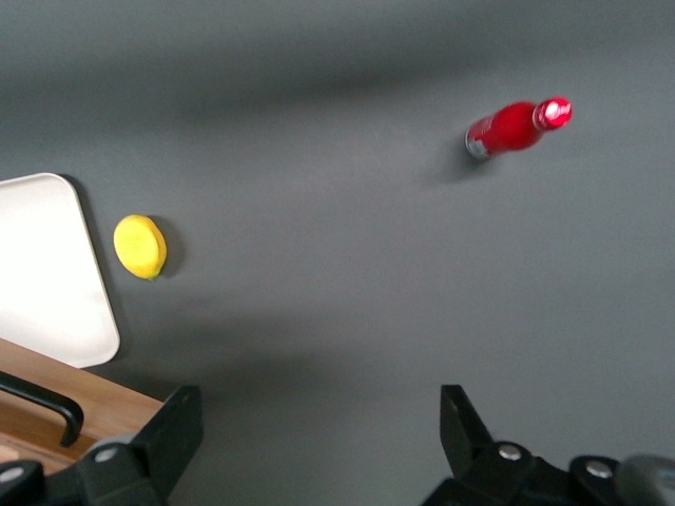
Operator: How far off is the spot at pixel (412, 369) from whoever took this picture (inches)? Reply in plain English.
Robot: The spot at pixel (412, 369) has a depth from the camera of 23.5 inches.
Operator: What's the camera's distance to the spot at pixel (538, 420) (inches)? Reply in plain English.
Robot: The spot at pixel (538, 420) sits 24.3 inches from the camera.
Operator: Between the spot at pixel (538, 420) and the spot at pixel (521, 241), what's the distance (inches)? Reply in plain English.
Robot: From the spot at pixel (538, 420) to the spot at pixel (521, 241) it is 11.0 inches.
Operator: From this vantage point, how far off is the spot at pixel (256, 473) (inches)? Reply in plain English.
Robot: The spot at pixel (256, 473) lies at roughly 24.0 inches from the camera.
